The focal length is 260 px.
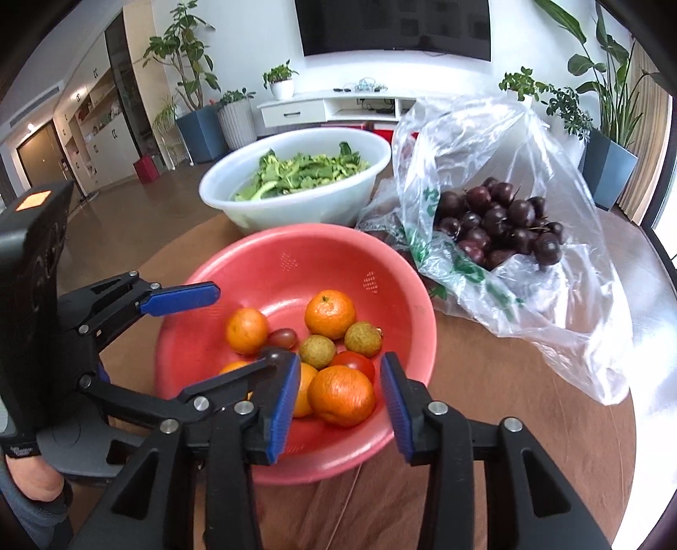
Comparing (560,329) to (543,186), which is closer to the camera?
(560,329)

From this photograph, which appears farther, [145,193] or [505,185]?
[145,193]

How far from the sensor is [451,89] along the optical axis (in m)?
1.301

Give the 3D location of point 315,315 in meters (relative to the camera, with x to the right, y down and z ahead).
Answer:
(-0.018, 0.017, 0.193)

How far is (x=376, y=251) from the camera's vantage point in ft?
0.627

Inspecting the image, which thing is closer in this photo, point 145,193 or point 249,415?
point 249,415

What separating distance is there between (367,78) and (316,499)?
2.165 meters

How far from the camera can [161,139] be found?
185.5cm

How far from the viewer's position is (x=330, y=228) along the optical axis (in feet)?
0.698

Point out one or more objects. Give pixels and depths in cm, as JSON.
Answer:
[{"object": "red bowl", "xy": [415, 288], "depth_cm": 16.4}, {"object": "orange", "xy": [341, 396], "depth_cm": 12.8}]

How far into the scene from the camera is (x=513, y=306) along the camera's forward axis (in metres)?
0.162

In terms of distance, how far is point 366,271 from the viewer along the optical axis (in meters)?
0.203

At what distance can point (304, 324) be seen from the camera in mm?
220

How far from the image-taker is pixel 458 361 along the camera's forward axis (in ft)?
0.606

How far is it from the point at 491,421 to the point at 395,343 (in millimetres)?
98

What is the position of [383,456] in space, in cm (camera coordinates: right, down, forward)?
(3.0, 11.1, 14.8)

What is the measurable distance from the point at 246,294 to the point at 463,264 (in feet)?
0.600

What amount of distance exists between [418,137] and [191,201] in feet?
5.896
